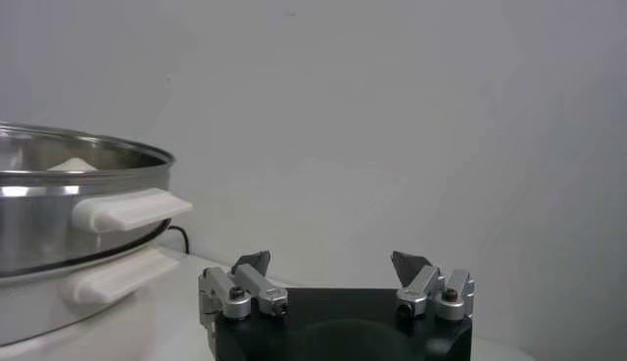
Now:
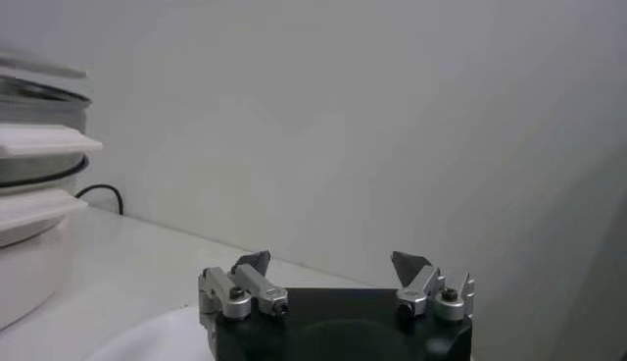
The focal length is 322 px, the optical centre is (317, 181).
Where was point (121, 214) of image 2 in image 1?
[187, 251]
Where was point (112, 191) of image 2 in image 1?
[179, 231]
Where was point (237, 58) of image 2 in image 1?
[297, 99]
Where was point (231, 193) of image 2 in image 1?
[294, 231]
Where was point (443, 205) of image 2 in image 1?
[521, 241]
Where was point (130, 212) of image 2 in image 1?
[196, 250]
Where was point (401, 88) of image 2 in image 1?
[469, 121]
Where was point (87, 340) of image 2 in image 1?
out of view
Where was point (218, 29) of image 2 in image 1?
[278, 72]
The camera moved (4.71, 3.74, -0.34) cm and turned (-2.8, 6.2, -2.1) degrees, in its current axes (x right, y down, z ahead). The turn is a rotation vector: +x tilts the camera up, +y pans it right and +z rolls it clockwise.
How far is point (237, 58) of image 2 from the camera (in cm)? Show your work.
Same point in image 1: (297, 99)
Lens distortion: small
Corrected for the turn = (297, 99) rotated by (2.8, -6.2, 2.1) degrees = (265, 80)
Shift in x = 265 - 237 = 28 px
Pixels from centre = 265 - 317 = -52 px
Depth = (focal length · move right - pixels from centre · move ahead) / shift = (322 · 4.71 - (-52) · (-0.34)) / 28 = (1516.62 - 17.68) / 28 = 1498.94 / 28 = 53.5 cm
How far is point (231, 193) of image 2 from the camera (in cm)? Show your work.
Same point in image 1: (294, 231)
Lens distortion: small
Corrected for the turn = (294, 231) rotated by (2.8, -6.2, 2.1) degrees = (257, 214)
Shift in x = 257 - 231 = 26 px
Pixels from centre = 257 - 317 = -60 px
Depth = (focal length · move right - pixels from centre · move ahead) / shift = (322 · 4.71 - (-60) · (-0.34)) / 26 = (1516.62 - 20.4) / 26 = 1496.22 / 26 = 57.5 cm
